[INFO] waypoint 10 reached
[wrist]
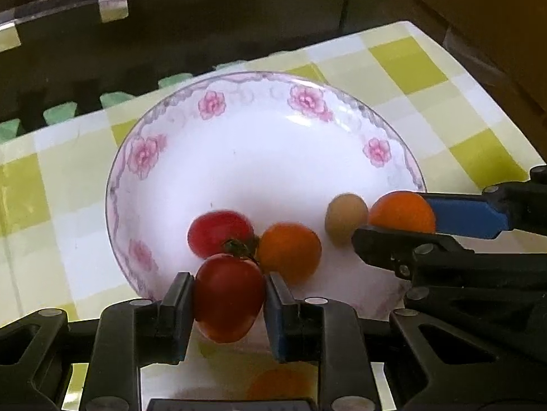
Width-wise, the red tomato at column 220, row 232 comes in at two centimetres.
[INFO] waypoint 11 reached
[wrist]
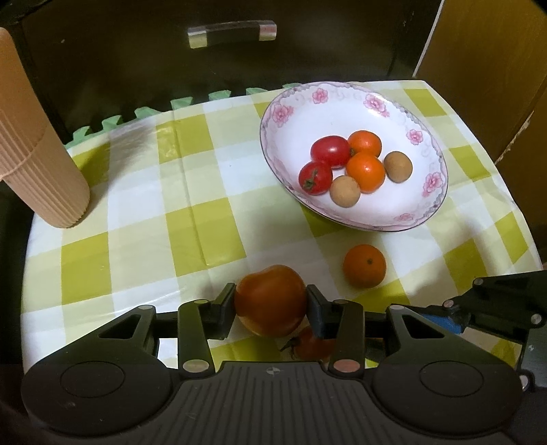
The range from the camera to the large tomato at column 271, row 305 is thirteen centimetres.
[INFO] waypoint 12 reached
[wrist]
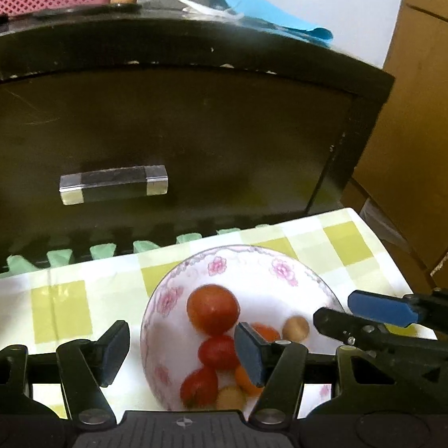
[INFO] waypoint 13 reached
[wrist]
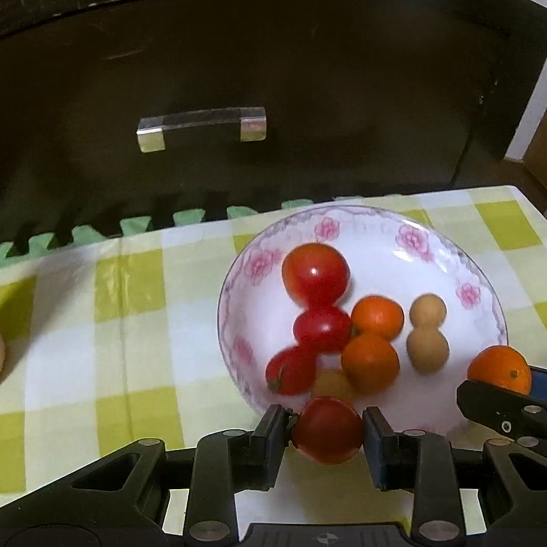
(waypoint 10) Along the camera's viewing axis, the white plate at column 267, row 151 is twenty-seven centimetres out.
